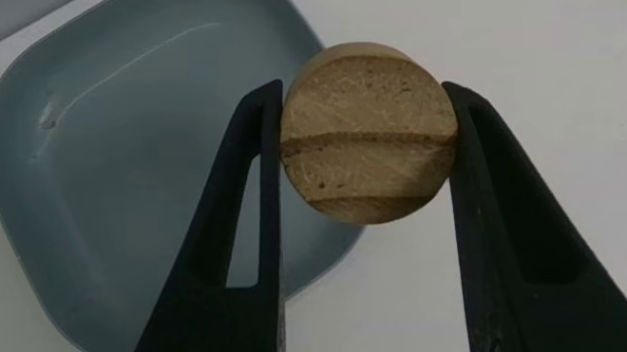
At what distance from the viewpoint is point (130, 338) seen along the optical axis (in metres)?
0.23

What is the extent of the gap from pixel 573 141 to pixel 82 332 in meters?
0.20

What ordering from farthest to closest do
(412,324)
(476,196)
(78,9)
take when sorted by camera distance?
(78,9) → (412,324) → (476,196)

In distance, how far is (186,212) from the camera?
24.5 centimetres

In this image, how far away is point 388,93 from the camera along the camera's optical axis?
0.343ft

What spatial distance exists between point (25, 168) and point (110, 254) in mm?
49

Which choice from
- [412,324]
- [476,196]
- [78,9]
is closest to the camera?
[476,196]

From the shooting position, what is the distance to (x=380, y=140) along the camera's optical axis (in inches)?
4.17

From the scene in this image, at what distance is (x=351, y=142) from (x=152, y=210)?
0.16 m

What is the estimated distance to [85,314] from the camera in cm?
23.4

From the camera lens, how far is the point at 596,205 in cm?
24.0

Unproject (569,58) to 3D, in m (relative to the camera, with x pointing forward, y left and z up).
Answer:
(0.251, -0.106, 0.049)

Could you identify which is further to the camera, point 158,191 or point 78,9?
point 78,9

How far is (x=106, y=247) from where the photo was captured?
0.24 metres

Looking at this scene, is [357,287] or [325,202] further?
[357,287]

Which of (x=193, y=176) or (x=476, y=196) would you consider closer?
(x=476, y=196)

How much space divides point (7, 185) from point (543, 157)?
0.692 feet

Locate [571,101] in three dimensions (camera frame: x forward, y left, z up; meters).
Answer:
(0.248, -0.105, 0.030)

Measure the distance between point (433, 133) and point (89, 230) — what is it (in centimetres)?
18.0

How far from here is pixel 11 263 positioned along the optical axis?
0.25m

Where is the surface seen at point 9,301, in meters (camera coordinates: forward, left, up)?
(0.250, 0.122, -0.050)

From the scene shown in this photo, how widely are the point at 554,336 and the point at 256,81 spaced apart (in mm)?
194

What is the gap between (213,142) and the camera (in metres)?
0.25
